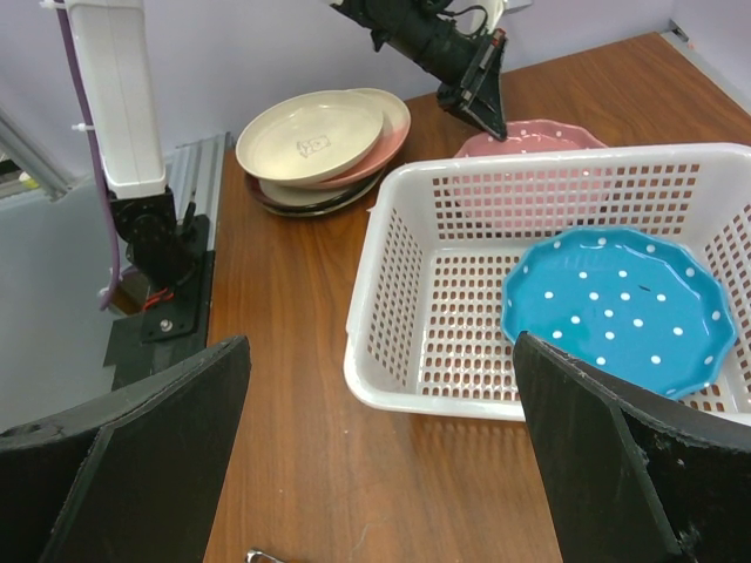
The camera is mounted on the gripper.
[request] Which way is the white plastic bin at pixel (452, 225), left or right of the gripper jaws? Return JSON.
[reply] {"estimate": "right"}
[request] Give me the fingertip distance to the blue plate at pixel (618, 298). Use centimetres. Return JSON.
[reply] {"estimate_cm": 36.9}
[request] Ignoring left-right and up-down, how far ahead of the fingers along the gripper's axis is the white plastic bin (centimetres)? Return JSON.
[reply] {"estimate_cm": 30.1}
